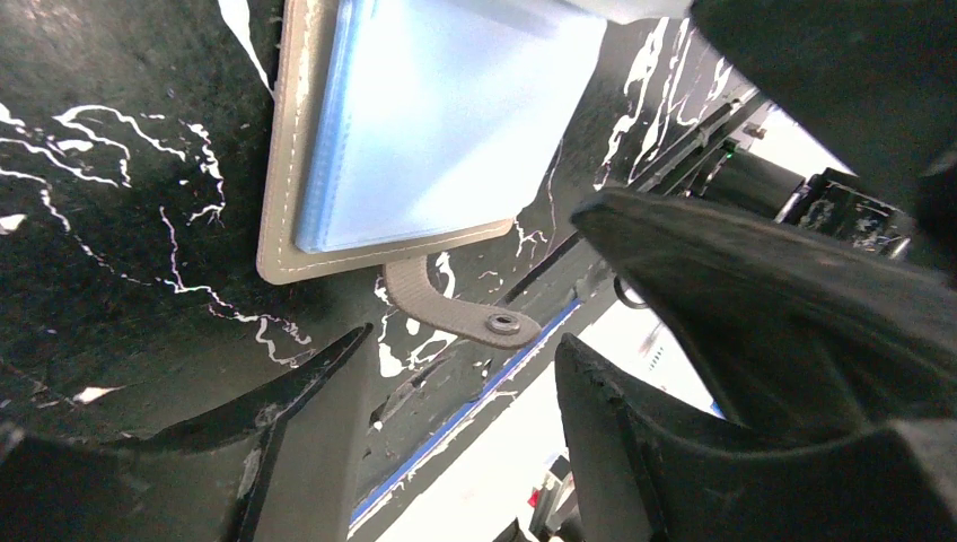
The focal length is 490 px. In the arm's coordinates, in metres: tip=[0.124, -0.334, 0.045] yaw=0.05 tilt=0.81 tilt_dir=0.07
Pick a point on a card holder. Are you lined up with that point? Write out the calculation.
Card holder: pixel (440, 124)
Where the gripper would land if lowered vertically: (400, 284)
Offset right in the picture ~ 0.009 m
Offset up in the picture ~ 0.062 m
Picture right, in the arm's axes = (cos(yaw), sin(yaw)) = (cos(0.05), sin(0.05)) = (0.999, 0.050)
Picture up, in the arm's axes = (-sin(yaw), cos(yaw)) = (-0.050, 0.999)
Move = offset right * picture right + offset up * picture up = 0.009 * (0.999, 0.050) + 0.062 * (-0.050, 0.999) = (0.006, 0.062) m
Target = tip + move = (0.124, -0.334) + (0.006, 0.062) = (0.130, -0.272) m
Distance to move = sqrt(0.006**2 + 0.062**2) = 0.062 m
Lined up (within 0.02 m)? 0.062 >= 0.02, so no
